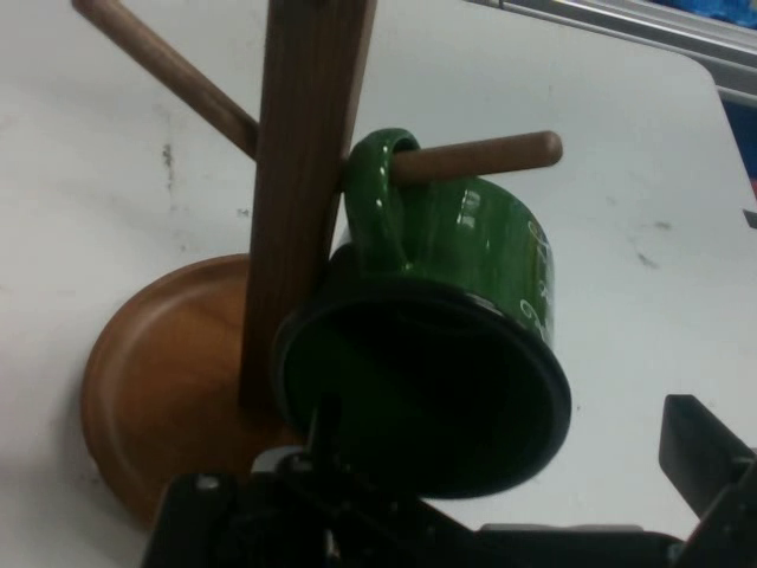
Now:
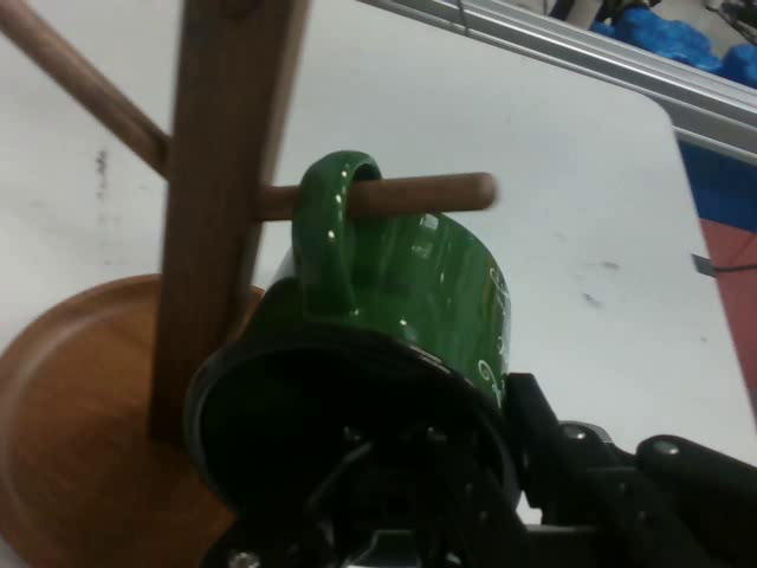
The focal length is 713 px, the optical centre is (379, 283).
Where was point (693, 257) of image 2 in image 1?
[744, 213]
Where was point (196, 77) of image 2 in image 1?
[285, 61]
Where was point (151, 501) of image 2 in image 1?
[245, 461]
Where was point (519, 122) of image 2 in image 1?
[561, 90]
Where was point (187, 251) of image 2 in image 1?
[276, 223]
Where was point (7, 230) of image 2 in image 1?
[89, 224]
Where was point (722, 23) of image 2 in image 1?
out of view
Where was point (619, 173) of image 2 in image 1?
[664, 134]
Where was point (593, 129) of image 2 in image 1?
[635, 92]
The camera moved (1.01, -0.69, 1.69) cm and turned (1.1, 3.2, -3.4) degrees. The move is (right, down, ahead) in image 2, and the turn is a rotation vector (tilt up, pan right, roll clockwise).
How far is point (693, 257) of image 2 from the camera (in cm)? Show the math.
Match in image 1: (744, 213)
Lens distortion: small
Without the rotation = (744, 213) rotated by (-1.1, -3.2, 3.4) degrees = (698, 248)
Disparity in y = 248 - 257 = -9 px, too small to triangulate
Estimated depth ≈ 48.2 cm
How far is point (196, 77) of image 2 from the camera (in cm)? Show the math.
Match in image 1: (285, 61)
Lens distortion: small
Without the rotation = (285, 61) rotated by (-1.1, -3.2, 3.4) degrees = (258, 68)
Disparity in x = 258 - 196 = 62 px
Pixels from centre = 258 - 379 = -121 px
Depth = (focal length · move right - pixels from centre · move ahead) / disparity = (713 · 1.01 - (-121) · 1.69) / 62 = (720.13 - (-204.49)) / 62 = 924.62 / 62 = 14.9 cm
